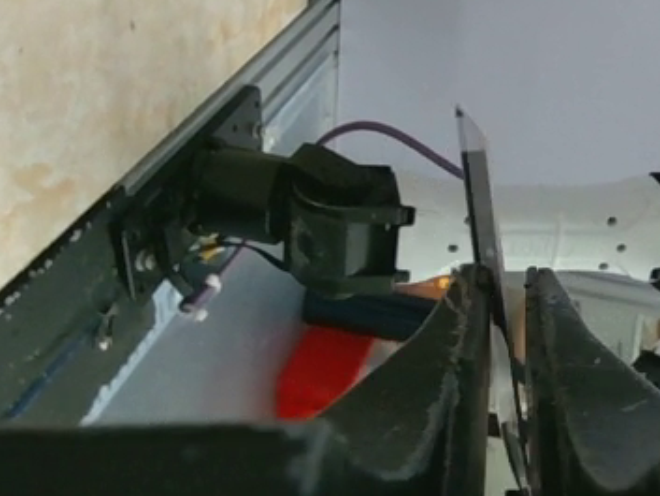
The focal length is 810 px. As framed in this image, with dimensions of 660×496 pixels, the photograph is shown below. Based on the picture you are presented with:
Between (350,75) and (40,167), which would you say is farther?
(350,75)

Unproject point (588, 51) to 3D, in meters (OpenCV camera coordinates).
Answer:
(0.255, -0.195, 0.762)

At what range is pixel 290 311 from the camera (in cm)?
91.2

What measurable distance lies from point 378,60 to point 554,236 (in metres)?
0.383

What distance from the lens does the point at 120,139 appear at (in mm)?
498

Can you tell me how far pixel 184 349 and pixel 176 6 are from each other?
26.2 centimetres

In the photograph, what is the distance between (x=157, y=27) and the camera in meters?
0.505

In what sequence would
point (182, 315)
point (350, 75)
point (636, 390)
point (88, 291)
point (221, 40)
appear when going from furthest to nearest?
point (350, 75)
point (182, 315)
point (221, 40)
point (88, 291)
point (636, 390)

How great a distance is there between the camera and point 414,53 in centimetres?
83.0

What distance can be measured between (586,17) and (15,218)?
546mm

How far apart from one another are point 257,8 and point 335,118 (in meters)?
0.282

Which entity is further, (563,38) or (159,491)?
(563,38)

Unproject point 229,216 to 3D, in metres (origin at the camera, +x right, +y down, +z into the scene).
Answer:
(-0.064, -0.022, 0.570)

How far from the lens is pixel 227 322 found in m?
0.730

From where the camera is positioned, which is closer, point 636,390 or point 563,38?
point 636,390

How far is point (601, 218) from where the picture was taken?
52.9 cm

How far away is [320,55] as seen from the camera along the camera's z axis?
802 millimetres

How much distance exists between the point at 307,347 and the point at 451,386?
2.926 feet

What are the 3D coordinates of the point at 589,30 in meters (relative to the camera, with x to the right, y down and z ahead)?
(0.253, -0.213, 0.750)

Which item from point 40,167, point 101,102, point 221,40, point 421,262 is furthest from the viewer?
point 221,40

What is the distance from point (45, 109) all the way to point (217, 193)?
0.524 feet

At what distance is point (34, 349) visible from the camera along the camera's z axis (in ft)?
1.510

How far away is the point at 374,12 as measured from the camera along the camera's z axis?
0.819m
